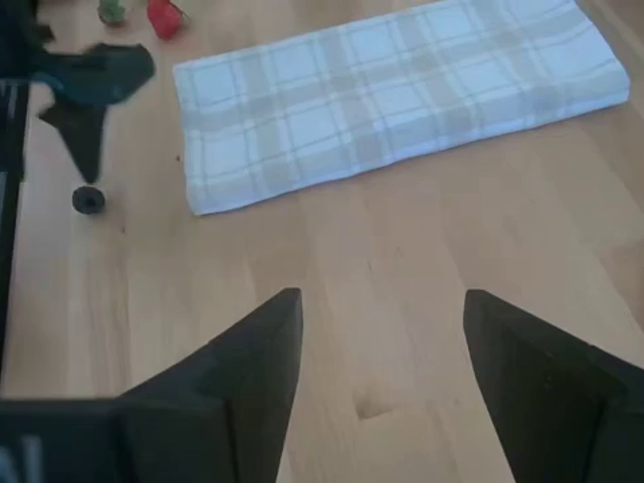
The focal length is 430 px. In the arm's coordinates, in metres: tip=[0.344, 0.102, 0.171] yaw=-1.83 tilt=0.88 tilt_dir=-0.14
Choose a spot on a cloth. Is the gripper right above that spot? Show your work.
Cloth: at (352, 98)
Where the gripper would land: (410, 413)
Error right in the picture ~ -0.033 m
Error up in the picture ~ 0.245 m
Picture right, in the arm's axes = (cos(yaw), sin(yaw)) = (cos(-1.83), sin(-1.83)) = (-0.256, -0.967)
Picture up, in the arm's axes = (-sin(yaw), cos(yaw)) = (0.967, -0.256)
Move = error right * picture right + error up * picture up = -0.033 * (-0.256, -0.967) + 0.245 * (0.967, -0.256) = (0.245, -0.031) m
Target = tip + move = (0.344, 0.102) + (0.245, -0.031) = (0.589, 0.071) m
Length of the move = sqrt(0.245**2 + (-0.031)**2) = 0.247 m
Lined up (within 0.02 m)? 0.247 >= 0.02, so no
